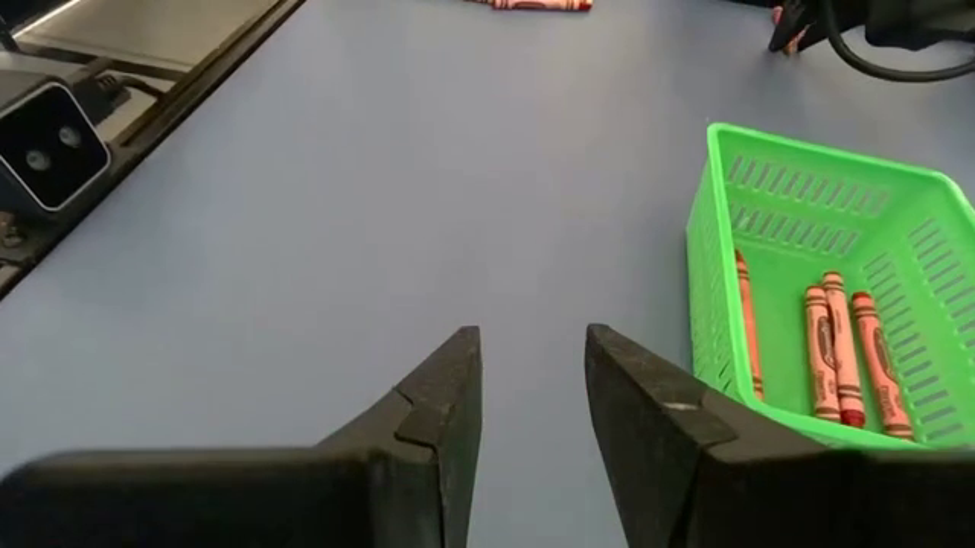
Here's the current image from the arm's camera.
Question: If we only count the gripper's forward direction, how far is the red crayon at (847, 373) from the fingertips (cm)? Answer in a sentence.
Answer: Only counting the approach direction, the red crayon at (847, 373) is forward of the fingertip plane by 8.3 cm.

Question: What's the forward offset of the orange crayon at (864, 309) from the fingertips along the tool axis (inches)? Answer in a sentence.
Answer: Measured along the approach axis, the fingertips are short of the orange crayon at (864, 309) by 4.4 in.

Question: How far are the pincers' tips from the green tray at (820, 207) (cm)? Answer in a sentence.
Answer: Distance from the claw tips to the green tray at (820, 207) is estimated at 21.1 cm.

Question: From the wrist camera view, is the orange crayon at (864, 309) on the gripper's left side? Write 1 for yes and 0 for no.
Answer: 0

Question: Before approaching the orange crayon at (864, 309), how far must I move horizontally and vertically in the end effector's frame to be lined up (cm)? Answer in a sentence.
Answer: The sideways and vertical offset from the gripper's axis to the orange crayon at (864, 309) is 16.5 cm to the right and 4.0 cm down.

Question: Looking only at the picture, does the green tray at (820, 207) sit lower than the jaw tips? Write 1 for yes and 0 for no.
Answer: 0.

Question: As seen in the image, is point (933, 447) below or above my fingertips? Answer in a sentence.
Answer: In the image, point (933, 447) is below the fingertips.

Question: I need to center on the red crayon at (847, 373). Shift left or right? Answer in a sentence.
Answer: The lateral correction needed for the red crayon at (847, 373) is to the right.

